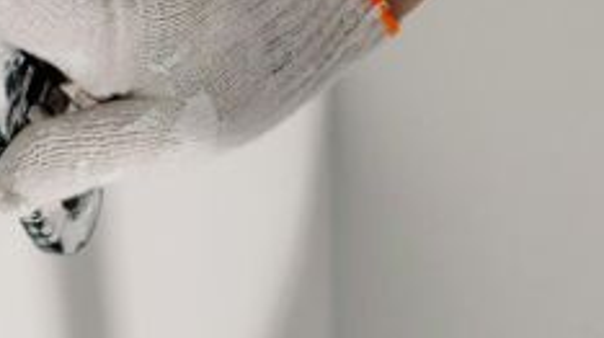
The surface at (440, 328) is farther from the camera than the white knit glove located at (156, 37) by 0.55 m.
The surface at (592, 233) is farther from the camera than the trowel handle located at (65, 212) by 0.38 m.
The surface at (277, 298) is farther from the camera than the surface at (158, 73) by 0.49 m.
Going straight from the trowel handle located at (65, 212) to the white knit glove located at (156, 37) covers 0.12 m.
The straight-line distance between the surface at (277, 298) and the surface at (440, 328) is 0.11 m.
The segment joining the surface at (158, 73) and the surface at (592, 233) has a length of 0.53 m.
